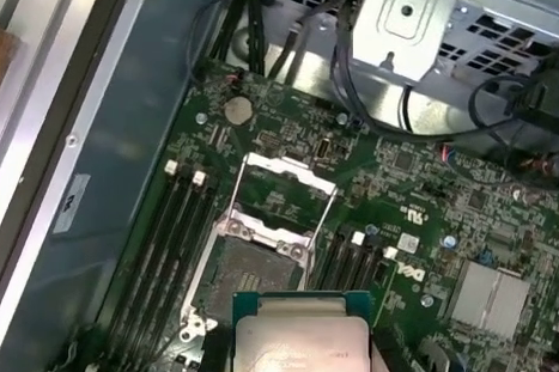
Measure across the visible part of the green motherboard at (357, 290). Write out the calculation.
Real size ≈ 29.7 cm
Edges: (141, 208), (540, 359)
Size in the image = √((540 − 141)² + (359 − 208)²) = 427 px
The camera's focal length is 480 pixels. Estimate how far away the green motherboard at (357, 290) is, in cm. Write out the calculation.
Depth = focal length × real size ÷ size in the image = 480 × 29.7 ÷ 427 = 33.4 cm
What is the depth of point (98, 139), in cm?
21.2
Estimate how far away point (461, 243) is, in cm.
33.3
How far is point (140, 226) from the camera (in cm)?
33.6
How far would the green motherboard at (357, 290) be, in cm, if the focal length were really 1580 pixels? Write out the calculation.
Depth = focal length × real size ÷ size in the image = 1580 × 29.7 ÷ 427 = 109.9 cm
